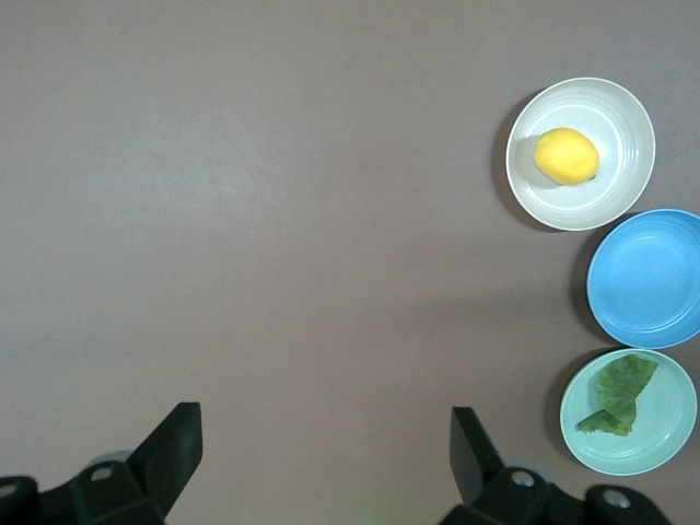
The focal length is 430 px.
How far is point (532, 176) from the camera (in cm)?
57.5
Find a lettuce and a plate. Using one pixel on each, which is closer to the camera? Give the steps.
Lettuce: pixel (623, 377), depth ≈ 61.7 cm
Plate: pixel (594, 106), depth ≈ 56.0 cm
Compare the depths: 56.0 < 61.7
Answer: plate
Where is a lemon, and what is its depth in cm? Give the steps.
Pixel: (564, 153)
Opposite edges: (540, 136), (593, 176)
Span in the image = √((593 - 540)² + (176 - 136)²) = 66 px
Real span ≈ 8.3 cm
Distance from the camera = focal length · real span / span in the image = 430 · 8.3 / 66 = 54.1 cm
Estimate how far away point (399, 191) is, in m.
0.588
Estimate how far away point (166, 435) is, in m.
0.124
